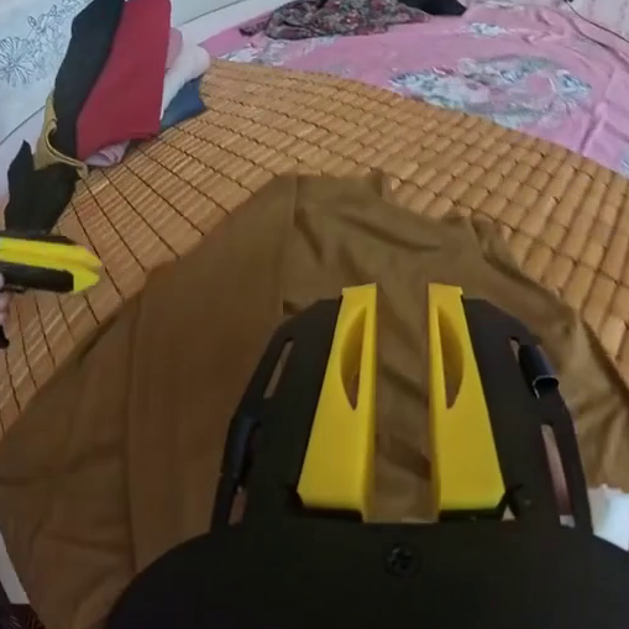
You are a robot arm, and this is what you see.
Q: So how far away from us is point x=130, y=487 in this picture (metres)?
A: about 0.247 m
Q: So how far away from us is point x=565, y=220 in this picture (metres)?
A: about 0.271 m
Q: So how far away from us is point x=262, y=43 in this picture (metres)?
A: about 0.767 m
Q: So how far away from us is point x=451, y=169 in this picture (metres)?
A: about 0.344 m
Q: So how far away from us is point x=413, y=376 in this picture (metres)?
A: about 0.241 m
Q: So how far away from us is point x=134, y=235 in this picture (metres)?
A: about 0.411 m
